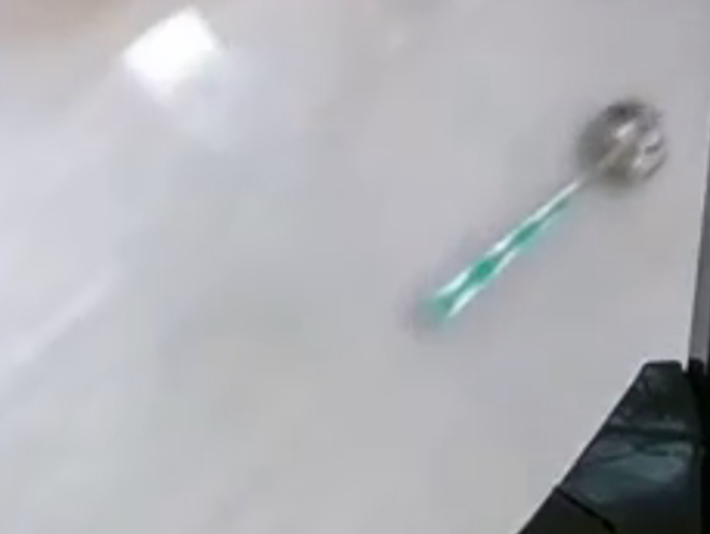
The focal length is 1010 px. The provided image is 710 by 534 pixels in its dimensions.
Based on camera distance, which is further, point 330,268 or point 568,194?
point 568,194

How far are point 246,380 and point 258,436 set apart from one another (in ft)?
0.060

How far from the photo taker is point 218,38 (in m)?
0.373

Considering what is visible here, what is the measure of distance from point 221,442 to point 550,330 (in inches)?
5.71

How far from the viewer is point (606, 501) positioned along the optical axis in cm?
7.0

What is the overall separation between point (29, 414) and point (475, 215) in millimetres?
180

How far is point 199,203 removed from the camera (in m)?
0.352

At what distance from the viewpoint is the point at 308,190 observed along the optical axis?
37.3 centimetres

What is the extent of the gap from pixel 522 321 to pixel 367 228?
75mm

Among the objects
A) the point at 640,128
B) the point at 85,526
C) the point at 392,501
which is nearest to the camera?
the point at 85,526

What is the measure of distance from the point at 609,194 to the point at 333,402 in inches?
6.82

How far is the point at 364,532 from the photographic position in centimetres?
34.6

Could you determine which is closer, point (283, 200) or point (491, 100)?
point (283, 200)

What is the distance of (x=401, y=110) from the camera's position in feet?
1.327

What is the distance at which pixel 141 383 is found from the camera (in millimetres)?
326

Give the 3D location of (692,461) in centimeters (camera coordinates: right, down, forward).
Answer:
(2.6, 1.5, 7.5)

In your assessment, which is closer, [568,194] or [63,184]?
[63,184]

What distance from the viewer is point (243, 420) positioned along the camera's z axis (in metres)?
0.337

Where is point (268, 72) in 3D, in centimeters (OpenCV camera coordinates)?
(-2.9, -7.0, 37.9)

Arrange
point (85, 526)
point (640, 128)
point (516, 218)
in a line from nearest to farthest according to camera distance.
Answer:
1. point (85, 526)
2. point (516, 218)
3. point (640, 128)

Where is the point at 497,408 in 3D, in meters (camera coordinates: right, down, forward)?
(0.055, 0.054, 0.386)

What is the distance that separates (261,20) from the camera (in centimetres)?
38.4

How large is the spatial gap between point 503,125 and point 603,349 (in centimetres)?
10.5
